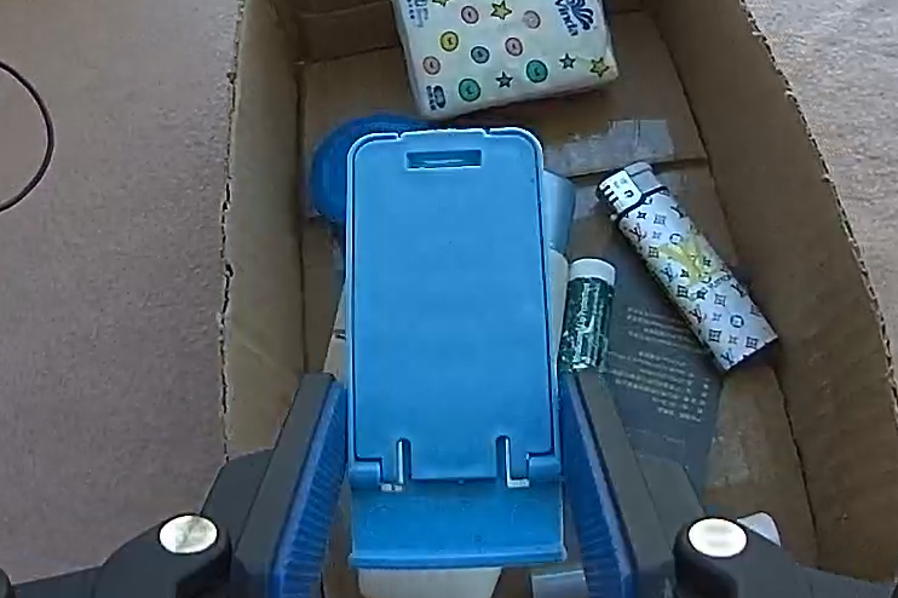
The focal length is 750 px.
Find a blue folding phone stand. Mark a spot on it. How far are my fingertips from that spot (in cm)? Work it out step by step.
Where the fingertips would meet: pixel (456, 406), depth ≈ 12.9 cm
Blue folding phone stand: pixel (449, 380), depth ≈ 12.1 cm
Ahead = object depth − fingertip depth = 12.1 − 12.9 = -0.8 cm
Right of the fingertips ≈ -0.1 cm
Down from the fingertips ≈ -0.7 cm
Straight-line distance = √(ahead² + right² + down²) = √((-0.8)² + (-0.1)² + (-0.7)²) = 1.1 cm
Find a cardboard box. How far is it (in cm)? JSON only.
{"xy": [806, 441], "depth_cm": 20.8}
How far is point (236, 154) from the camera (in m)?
0.23
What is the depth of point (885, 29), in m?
0.30
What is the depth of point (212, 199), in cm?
29.4
